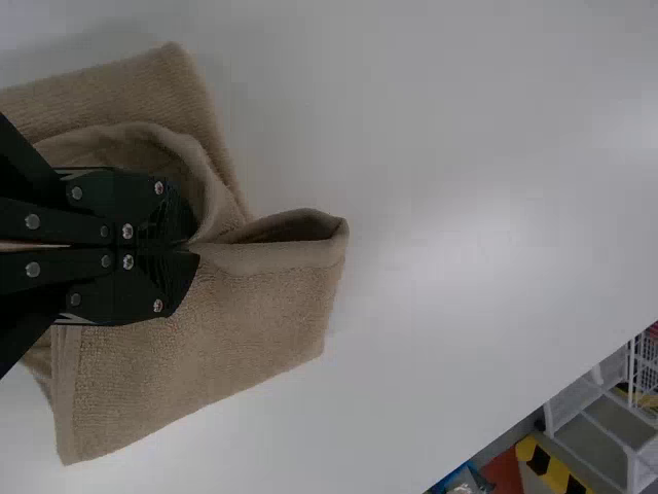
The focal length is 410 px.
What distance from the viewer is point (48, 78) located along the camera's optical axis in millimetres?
218

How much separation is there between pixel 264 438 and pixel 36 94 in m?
0.312

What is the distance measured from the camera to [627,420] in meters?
1.893

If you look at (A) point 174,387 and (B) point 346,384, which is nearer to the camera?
(A) point 174,387

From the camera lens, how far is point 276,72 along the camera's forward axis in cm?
27.6

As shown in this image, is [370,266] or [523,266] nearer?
[370,266]

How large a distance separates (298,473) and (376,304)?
0.186 meters

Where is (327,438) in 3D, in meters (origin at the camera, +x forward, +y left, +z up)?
(0.393, 0.006, -0.190)

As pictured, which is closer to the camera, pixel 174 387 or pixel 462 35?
pixel 174 387

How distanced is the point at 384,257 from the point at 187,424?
213 mm

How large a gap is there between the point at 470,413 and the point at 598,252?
0.244 meters

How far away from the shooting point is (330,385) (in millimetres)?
375

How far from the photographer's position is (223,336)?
0.261 meters

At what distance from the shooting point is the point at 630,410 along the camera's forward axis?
161.2cm

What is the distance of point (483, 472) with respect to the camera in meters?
2.037

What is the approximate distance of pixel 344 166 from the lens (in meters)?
0.316

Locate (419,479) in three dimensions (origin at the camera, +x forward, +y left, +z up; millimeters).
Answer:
(467, -100, -273)
